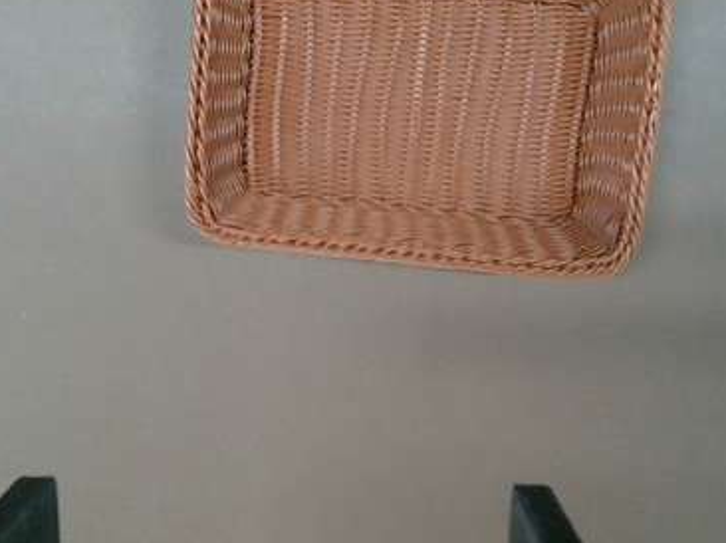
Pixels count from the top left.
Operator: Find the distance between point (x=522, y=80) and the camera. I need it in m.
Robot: 0.617 meters
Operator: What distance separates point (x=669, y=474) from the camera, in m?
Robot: 0.686 meters
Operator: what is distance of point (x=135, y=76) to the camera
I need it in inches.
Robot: 23.9 inches
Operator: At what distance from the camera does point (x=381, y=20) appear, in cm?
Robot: 60.4 centimeters
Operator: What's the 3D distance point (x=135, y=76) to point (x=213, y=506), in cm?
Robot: 37.5 centimeters
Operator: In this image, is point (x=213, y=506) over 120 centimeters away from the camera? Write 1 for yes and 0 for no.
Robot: 0
